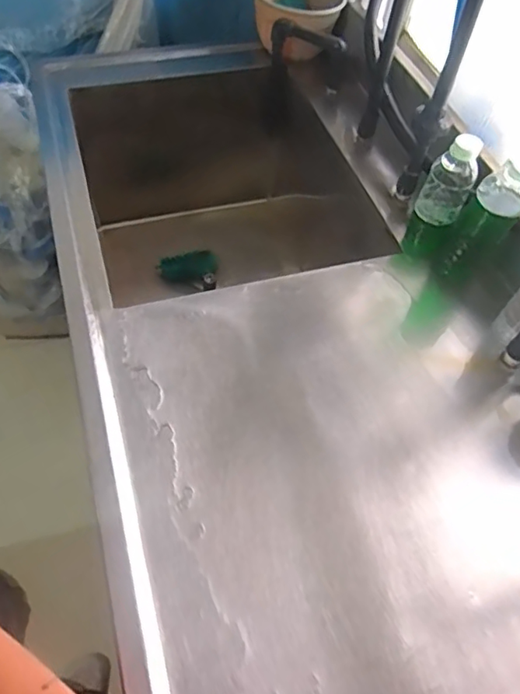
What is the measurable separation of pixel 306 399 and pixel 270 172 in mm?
737

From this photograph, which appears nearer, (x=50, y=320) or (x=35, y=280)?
(x=35, y=280)

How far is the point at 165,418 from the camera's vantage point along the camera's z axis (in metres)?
0.61

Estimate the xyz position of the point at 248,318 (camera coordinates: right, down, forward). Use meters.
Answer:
(-0.016, -0.038, 0.692)

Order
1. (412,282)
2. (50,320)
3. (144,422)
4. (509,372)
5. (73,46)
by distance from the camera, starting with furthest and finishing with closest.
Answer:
1. (50,320)
2. (73,46)
3. (412,282)
4. (509,372)
5. (144,422)

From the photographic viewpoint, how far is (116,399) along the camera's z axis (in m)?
0.61

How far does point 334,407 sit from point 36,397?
1192mm

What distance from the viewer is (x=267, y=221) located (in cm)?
126.0

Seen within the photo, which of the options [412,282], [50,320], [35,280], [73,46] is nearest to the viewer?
[412,282]

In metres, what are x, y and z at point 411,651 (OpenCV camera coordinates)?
(0.140, 0.283, 0.508)

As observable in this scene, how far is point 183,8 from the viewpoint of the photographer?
109.7 cm

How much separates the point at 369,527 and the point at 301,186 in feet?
2.94

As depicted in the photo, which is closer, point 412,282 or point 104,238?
point 412,282

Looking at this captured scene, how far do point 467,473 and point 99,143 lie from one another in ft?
3.12

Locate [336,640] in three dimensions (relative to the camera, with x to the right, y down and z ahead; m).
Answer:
(0.071, 0.274, 0.508)

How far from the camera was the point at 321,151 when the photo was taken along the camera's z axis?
45.97 inches

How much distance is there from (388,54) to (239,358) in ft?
1.70

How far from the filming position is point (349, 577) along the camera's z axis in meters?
0.54

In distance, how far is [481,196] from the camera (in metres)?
0.65

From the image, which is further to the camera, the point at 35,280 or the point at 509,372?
the point at 35,280

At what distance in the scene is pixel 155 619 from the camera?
505 mm

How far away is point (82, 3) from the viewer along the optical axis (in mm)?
1028

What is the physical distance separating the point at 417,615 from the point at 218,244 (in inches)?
35.74
